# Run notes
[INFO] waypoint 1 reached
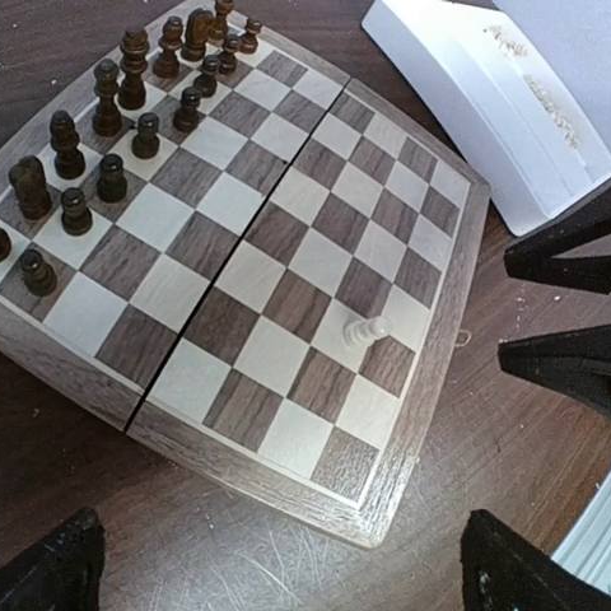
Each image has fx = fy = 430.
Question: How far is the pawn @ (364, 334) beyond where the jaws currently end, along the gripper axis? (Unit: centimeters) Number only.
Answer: 12.9

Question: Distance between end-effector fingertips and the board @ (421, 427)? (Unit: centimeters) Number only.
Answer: 15.7

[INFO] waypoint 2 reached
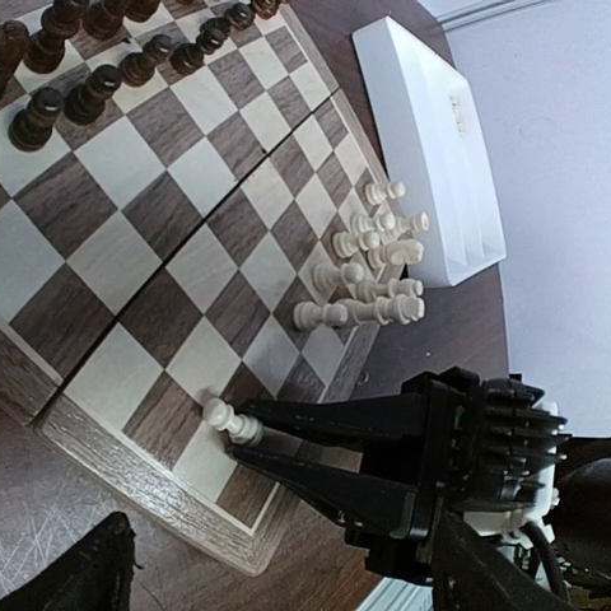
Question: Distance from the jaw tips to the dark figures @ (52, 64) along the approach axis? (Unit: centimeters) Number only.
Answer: 9.1

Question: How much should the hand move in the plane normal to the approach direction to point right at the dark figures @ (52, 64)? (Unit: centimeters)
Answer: left 8.8, then up 12.2

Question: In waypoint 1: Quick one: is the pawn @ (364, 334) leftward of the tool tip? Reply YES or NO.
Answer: NO

